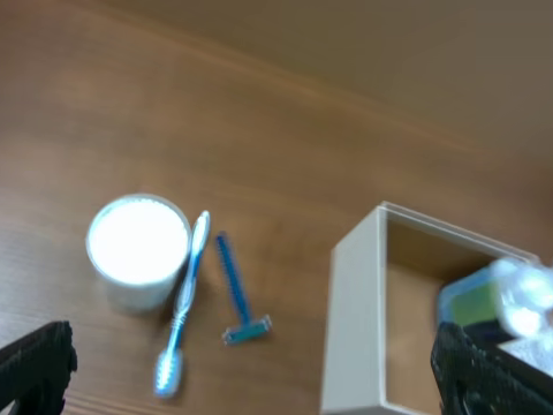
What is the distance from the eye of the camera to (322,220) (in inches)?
18.63

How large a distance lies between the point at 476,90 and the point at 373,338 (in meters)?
0.473

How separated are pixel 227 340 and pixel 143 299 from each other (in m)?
0.094

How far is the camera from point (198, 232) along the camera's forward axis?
0.400 meters

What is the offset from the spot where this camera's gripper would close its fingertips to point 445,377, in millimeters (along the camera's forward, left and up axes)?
(-3, -47, -7)

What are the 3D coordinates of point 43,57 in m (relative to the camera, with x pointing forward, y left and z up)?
(0.463, 0.301, 0.194)

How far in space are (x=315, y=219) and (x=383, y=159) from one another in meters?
0.174

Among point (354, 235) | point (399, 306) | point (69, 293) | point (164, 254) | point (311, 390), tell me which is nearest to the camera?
point (164, 254)

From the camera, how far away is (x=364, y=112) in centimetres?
61.9

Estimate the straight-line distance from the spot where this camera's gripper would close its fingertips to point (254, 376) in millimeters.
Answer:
285

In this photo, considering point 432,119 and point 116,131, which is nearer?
point 116,131

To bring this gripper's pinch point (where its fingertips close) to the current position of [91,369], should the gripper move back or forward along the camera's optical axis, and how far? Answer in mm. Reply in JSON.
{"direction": "forward", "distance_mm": 213}

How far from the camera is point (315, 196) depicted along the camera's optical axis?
0.490 m

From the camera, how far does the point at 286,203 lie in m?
0.469

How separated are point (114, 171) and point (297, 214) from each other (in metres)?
0.221

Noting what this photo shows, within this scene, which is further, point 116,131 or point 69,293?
point 116,131

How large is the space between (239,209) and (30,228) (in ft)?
0.711

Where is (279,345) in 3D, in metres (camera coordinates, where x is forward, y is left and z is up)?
(0.374, -0.002, -0.138)

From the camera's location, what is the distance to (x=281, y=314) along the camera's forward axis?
0.392 m

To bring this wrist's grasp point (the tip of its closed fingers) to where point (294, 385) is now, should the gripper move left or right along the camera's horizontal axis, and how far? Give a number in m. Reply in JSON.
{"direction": "right", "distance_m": 0.023}

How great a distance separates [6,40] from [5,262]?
1.016 feet

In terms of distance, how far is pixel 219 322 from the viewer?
0.365 metres

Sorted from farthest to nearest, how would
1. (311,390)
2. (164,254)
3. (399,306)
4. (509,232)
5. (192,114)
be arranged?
(509,232)
(192,114)
(399,306)
(311,390)
(164,254)

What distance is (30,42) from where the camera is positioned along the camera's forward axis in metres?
0.468

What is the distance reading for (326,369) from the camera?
1.225 feet

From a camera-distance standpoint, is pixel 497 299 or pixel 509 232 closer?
pixel 497 299

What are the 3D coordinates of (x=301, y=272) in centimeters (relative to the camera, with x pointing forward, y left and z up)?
(42.6, -2.7, -7.4)
